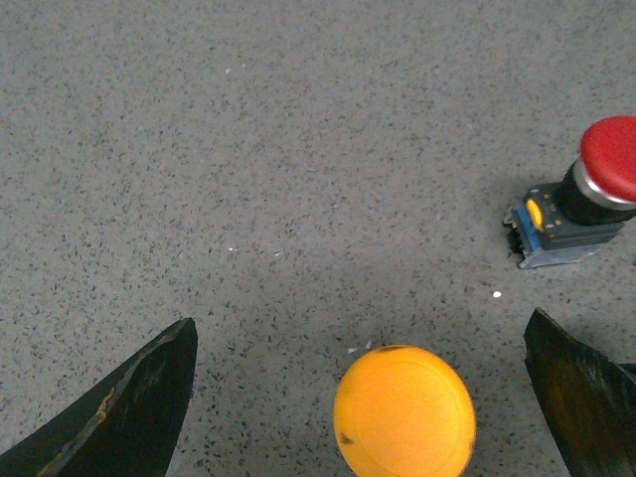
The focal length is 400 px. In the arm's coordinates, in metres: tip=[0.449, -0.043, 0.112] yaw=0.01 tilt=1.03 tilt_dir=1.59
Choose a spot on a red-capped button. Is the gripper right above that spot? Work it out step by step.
Red-capped button: pixel (608, 160)
Going straight down, the gripper lands at: (337, 386)
Gap right in the image ~ 0.095 m
Gap up in the image ~ 0.065 m
Image right, in the arm's axes = (cos(yaw), sin(yaw)) = (cos(0.01), sin(0.01)) = (1.000, 0.010)
Image up, in the arm's axes = (-sin(yaw), cos(yaw)) = (-0.010, 1.000)
Move = gap right * image right + gap up * image up = 0.095 * (1.000, 0.010) + 0.065 * (-0.010, 1.000) = (0.094, 0.066) m
New position = tip + move = (0.449, -0.043) + (0.094, 0.066) = (0.543, 0.023) m
Distance to move = sqrt(0.094**2 + 0.066**2) = 0.115 m
Lined up (within 0.02 m)? 0.115 >= 0.02, so no
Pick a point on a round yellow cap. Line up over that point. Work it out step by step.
Round yellow cap: pixel (404, 411)
Going straight down, the gripper lands at: (337, 386)
Gap right in the image ~ 0.014 m
Gap up in the image ~ -0.019 m
Image right, in the arm's axes = (cos(yaw), sin(yaw)) = (cos(0.01), sin(0.01)) = (1.000, 0.010)
Image up, in the arm's axes = (-sin(yaw), cos(yaw)) = (-0.010, 1.000)
Move = gap right * image right + gap up * image up = 0.014 * (1.000, 0.010) + (-0.019) * (-0.010, 1.000) = (0.014, -0.019) m
New position = tip + move = (0.449, -0.043) + (0.014, -0.019) = (0.463, -0.062) m
Distance to move = sqrt(0.014**2 + (-0.019)**2) = 0.024 m
Lined up already (within 0.02 m)? 0.024 >= 0.02, so no
